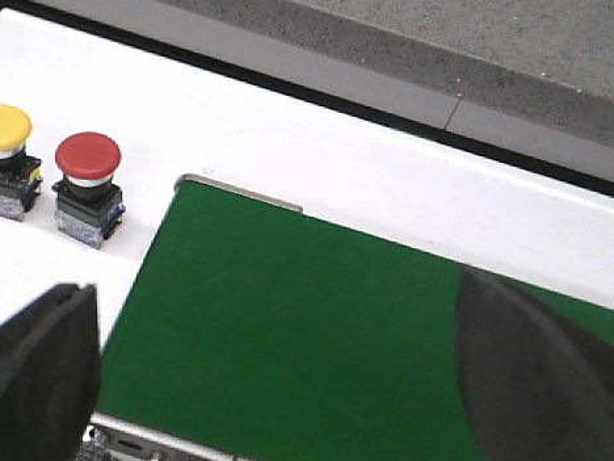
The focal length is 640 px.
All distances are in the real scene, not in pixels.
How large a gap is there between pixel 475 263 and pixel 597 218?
0.14 m

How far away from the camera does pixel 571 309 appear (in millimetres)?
401

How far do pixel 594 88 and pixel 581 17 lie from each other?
0.11 metres

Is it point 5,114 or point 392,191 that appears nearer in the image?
point 5,114

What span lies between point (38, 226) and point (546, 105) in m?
0.40

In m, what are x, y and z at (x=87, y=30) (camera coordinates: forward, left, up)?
(0.574, 0.203, 0.183)

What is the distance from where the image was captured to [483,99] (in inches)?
20.85

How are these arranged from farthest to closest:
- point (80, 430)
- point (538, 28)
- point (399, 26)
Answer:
point (538, 28), point (399, 26), point (80, 430)

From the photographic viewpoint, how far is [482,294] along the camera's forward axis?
0.12 meters

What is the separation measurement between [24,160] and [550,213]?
0.41 m

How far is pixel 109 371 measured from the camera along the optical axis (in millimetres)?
314

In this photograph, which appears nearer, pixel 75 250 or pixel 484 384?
pixel 484 384

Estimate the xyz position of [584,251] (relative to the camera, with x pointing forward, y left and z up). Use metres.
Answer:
(0.533, -0.221, -0.016)

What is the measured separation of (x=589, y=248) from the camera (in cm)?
53.6

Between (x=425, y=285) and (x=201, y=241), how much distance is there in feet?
0.44

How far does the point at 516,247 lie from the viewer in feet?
1.70

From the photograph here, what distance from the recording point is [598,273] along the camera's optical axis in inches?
20.55

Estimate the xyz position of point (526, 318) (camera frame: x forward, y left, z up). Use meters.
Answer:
(0.099, -0.032, -0.013)

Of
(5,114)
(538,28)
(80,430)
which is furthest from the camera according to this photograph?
(538,28)

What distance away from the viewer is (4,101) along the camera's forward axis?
1.616 feet

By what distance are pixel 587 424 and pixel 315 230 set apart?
315mm

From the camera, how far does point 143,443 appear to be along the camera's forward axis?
0.30m

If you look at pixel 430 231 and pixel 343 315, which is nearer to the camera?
pixel 343 315
